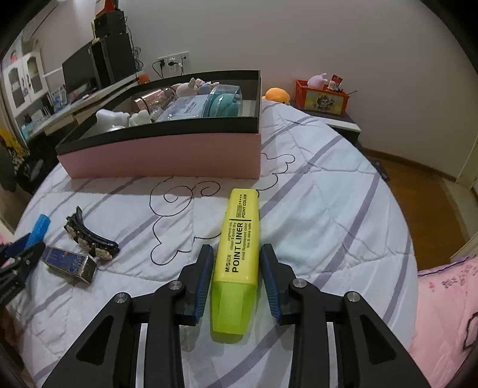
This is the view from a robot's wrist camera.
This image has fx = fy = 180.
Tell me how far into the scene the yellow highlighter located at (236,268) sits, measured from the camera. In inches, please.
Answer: 3.8 in.
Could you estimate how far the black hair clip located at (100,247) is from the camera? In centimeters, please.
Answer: 11.5 cm.
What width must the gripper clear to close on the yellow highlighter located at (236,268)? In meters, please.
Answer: 0.024 m.
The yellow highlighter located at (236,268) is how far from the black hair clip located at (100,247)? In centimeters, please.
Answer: 10.9 cm.
